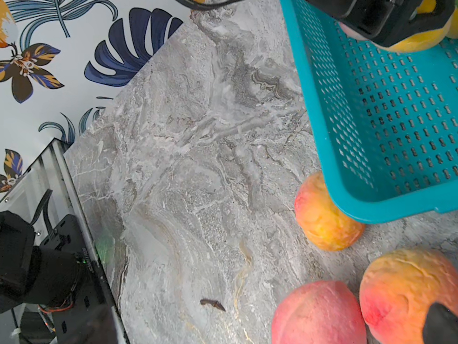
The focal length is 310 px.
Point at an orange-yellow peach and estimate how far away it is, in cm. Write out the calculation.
Location: (412, 278)
Edge pixels: (371, 330), (451, 264)
Size in pixels = sqrt((451 - 371)^2 + (330 - 264)^2) = 104 px
Real size: about 7.1 cm
Depth = focal length * real size / size in pixels = 310 * 7.1 / 104 = 21.2 cm
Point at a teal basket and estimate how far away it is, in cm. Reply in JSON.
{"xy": [415, 152], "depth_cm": 31.6}
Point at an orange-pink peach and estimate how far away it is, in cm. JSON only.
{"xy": [319, 336], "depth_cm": 21.6}
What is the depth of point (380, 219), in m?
0.204
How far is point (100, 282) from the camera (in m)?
0.419
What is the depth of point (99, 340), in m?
0.085
